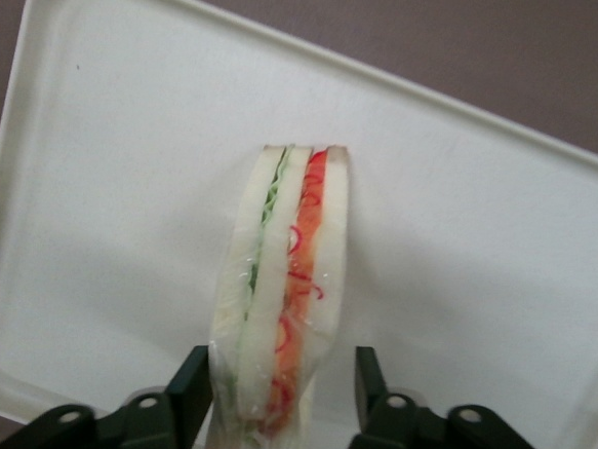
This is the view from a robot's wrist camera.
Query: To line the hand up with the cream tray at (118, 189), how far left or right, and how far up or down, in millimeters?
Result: left: 101 millimetres / up: 67 millimetres
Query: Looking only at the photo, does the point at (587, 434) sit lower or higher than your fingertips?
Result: lower
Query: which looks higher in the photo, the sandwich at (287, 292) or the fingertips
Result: the sandwich at (287, 292)
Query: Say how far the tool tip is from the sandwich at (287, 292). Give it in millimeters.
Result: about 31 millimetres
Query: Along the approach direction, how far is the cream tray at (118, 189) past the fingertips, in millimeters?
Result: about 77 millimetres
